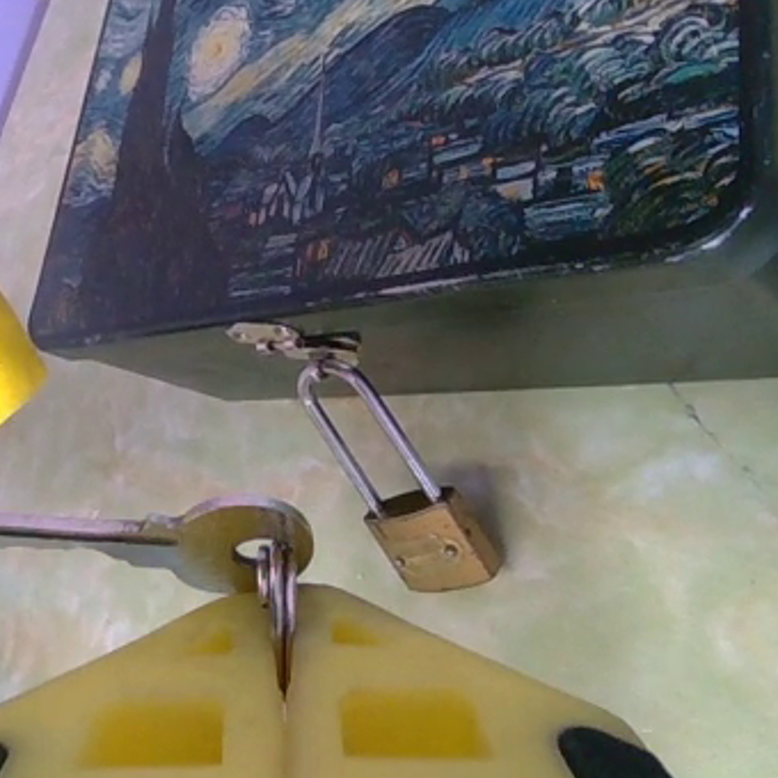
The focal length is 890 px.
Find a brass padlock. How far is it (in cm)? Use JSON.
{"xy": [429, 532], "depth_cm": 23.8}
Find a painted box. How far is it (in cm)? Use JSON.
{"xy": [495, 74], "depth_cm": 18.2}
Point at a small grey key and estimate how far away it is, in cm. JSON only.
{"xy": [195, 543], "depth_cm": 8.9}
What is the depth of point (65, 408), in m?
0.456
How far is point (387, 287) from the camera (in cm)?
18.7
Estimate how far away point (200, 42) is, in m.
0.285
